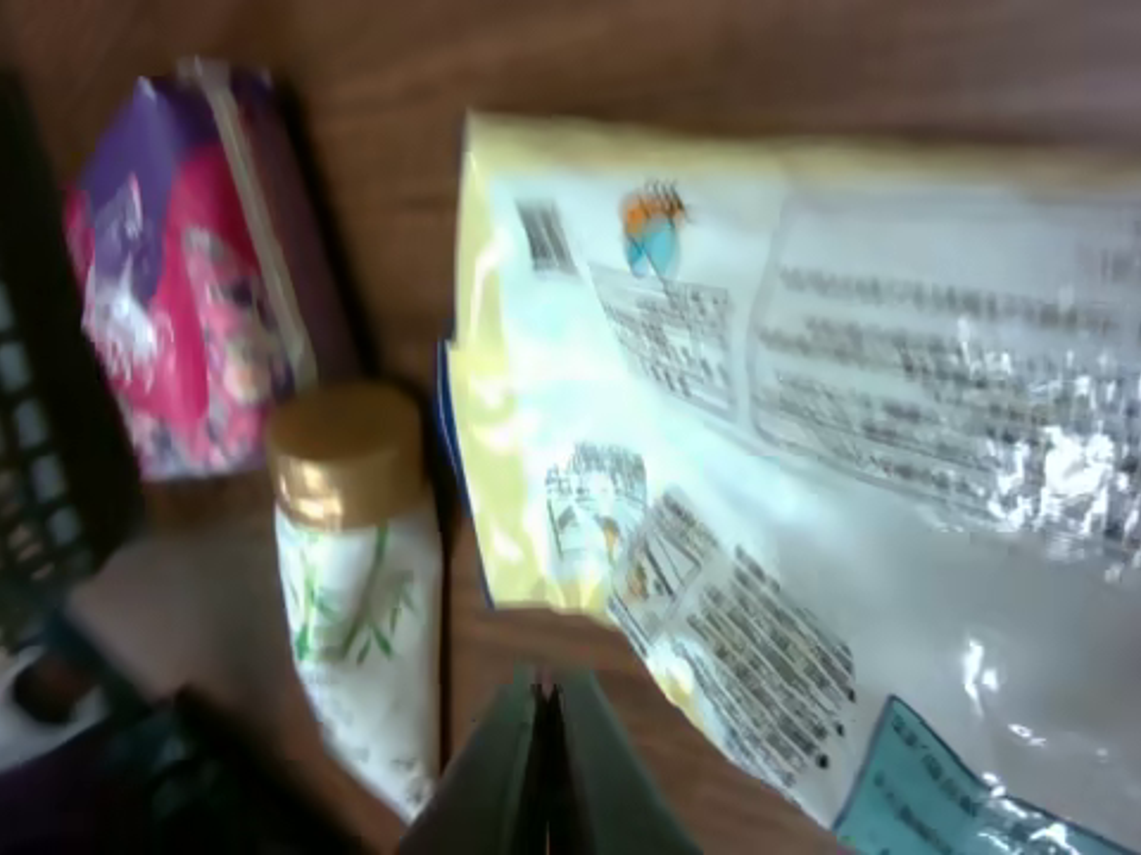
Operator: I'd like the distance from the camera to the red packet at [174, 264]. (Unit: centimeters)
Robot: About 23.9cm from the camera.
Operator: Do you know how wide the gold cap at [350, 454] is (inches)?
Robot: 1.8in or so.
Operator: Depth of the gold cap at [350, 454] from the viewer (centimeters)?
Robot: Looks like 22.8cm.
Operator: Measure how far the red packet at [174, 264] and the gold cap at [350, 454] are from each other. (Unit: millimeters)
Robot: roughly 83mm
